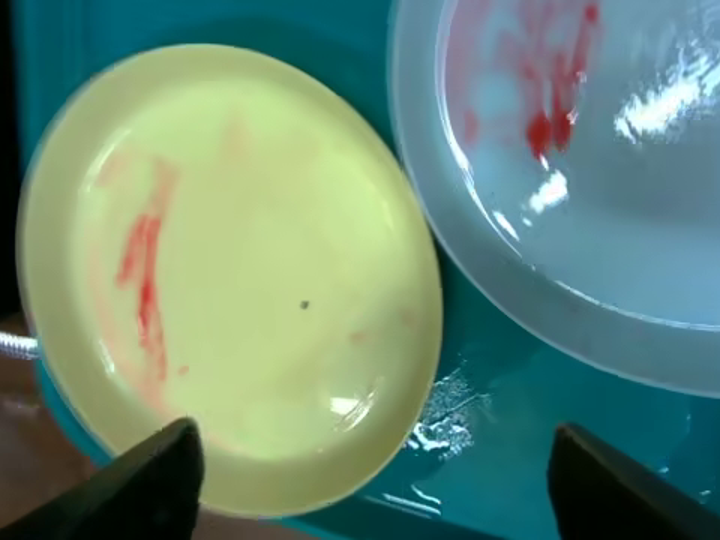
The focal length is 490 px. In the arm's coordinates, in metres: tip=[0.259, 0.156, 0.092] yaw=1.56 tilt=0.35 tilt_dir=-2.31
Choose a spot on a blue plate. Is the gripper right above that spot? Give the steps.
Blue plate: pixel (650, 195)
Going straight down, the gripper lands at: (434, 326)
Gap right in the picture ≈ 0.067 m
Gap up in the picture ≈ 0.046 m
Picture right, in the arm's axes = (cos(yaw), sin(yaw)) = (cos(1.56), sin(1.56)) = (0.011, 1.000)
Picture up, in the arm's axes = (-sin(yaw), cos(yaw)) = (-1.000, 0.011)
Move = gap right * picture right + gap up * picture up = 0.067 * (0.011, 1.000) + 0.046 * (-1.000, 0.011) = (-0.045, 0.068) m
New position = tip + move = (0.259, 0.156) + (-0.045, 0.068) = (0.214, 0.224) m
Length of the move = sqrt((-0.045)^2 + 0.068^2) = 0.082 m
Lined up (within 0.02 m)? 0.082 >= 0.02, so no
